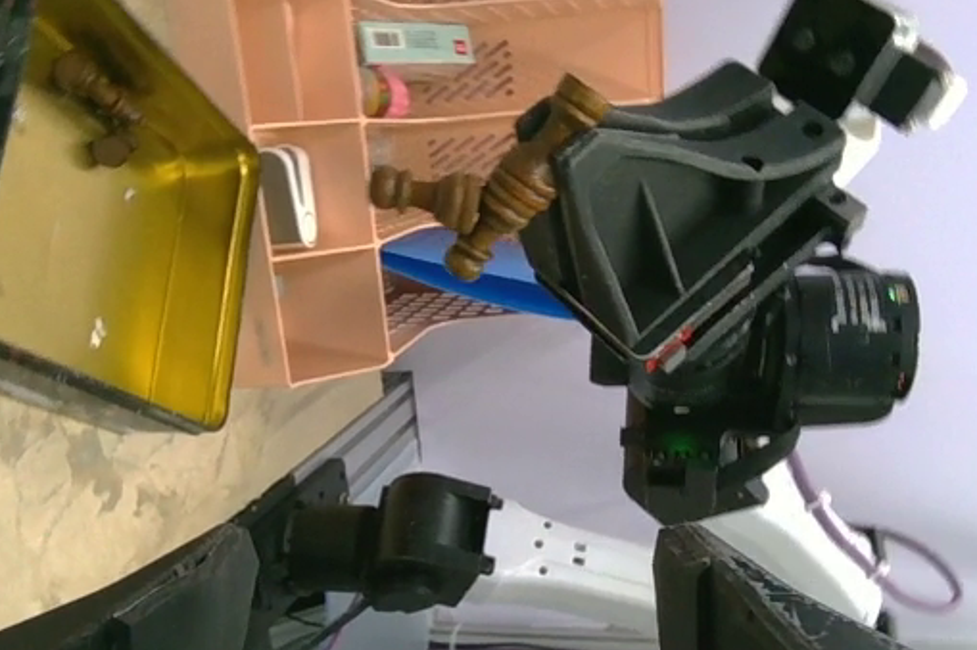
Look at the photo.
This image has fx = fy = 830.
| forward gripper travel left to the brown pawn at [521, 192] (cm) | 9 |
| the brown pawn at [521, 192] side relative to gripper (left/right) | right |
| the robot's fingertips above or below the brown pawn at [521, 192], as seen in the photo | below |
